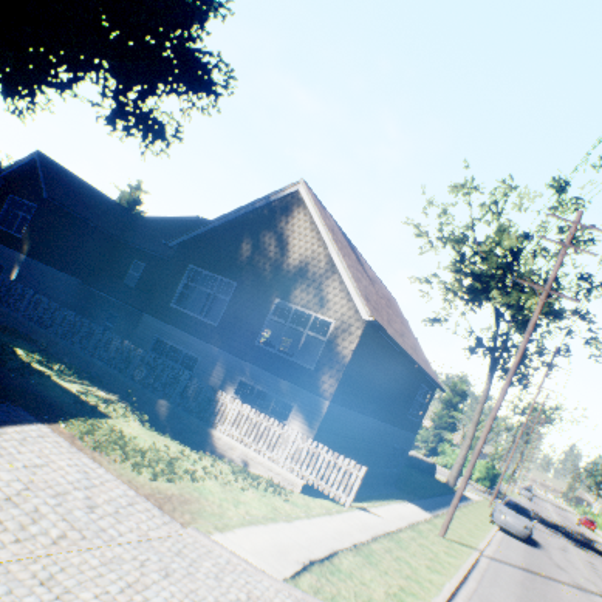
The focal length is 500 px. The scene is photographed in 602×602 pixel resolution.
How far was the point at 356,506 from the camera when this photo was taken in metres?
14.2

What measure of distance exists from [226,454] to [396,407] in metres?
11.8

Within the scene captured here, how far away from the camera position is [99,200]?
108ft

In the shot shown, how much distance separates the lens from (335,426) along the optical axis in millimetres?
19054

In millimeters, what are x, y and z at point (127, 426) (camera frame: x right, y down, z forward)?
(-4353, 3210, 12405)

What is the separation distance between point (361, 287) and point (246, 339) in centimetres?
512

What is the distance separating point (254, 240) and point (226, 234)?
1.55 meters

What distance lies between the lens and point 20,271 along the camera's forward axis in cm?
2807

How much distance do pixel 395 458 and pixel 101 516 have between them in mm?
23890

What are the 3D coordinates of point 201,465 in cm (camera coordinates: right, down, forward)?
(-241, 404, 1186)

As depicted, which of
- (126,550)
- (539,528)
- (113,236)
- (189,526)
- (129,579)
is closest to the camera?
(129,579)

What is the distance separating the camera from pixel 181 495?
9106 mm

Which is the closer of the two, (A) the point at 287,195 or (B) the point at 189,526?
(B) the point at 189,526

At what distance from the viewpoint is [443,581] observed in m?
10.6

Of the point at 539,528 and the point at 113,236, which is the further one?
the point at 539,528

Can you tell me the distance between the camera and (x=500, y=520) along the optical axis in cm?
2360

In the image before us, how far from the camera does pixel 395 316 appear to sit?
2719 cm

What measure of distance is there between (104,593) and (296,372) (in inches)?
548

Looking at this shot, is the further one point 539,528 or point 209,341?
point 539,528

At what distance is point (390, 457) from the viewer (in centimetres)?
2722

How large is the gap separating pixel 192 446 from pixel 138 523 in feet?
32.2

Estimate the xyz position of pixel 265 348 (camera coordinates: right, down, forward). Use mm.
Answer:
(-1405, 2007, 19778)

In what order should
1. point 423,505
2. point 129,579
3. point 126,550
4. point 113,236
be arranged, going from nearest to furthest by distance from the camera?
point 129,579 → point 126,550 → point 423,505 → point 113,236
